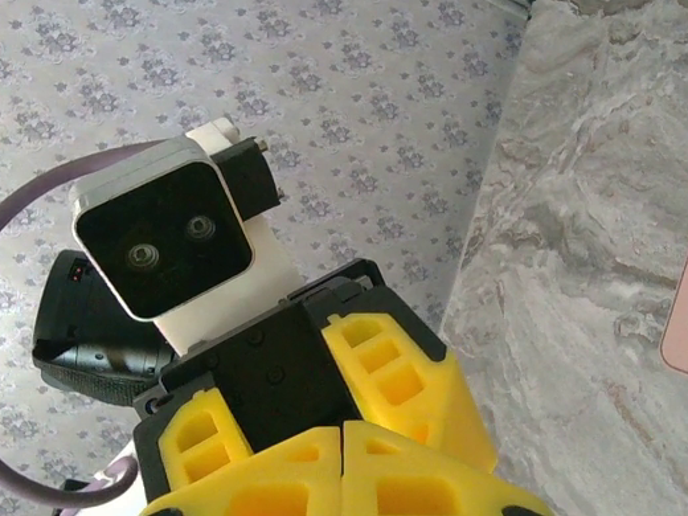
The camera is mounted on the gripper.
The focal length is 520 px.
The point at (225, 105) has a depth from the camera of 73 centimeters.
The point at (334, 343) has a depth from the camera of 15 centimeters.
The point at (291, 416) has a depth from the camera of 18 centimeters.
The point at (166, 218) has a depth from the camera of 15 centimeters.
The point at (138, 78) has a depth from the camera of 69 centimeters.
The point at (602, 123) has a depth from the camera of 59 centimeters.
